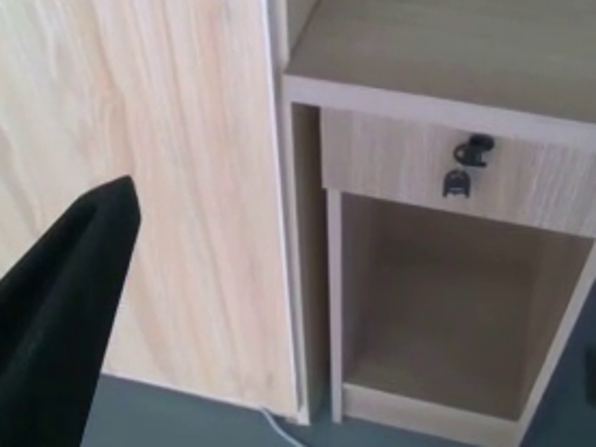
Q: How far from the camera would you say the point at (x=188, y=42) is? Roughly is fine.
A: Relative to the camera, the point at (x=188, y=42) sits at a depth of 55 centimetres.
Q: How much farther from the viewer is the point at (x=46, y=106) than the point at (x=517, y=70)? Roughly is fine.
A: The range offset of the point at (x=46, y=106) beyond the point at (x=517, y=70) is 9 centimetres.
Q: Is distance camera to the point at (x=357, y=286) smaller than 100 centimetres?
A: Yep
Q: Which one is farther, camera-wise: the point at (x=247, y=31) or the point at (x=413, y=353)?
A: Checking the point at (x=247, y=31) against the point at (x=413, y=353), the farther from the camera turns out to be the point at (x=413, y=353).
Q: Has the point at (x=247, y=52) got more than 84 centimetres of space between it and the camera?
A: Nope
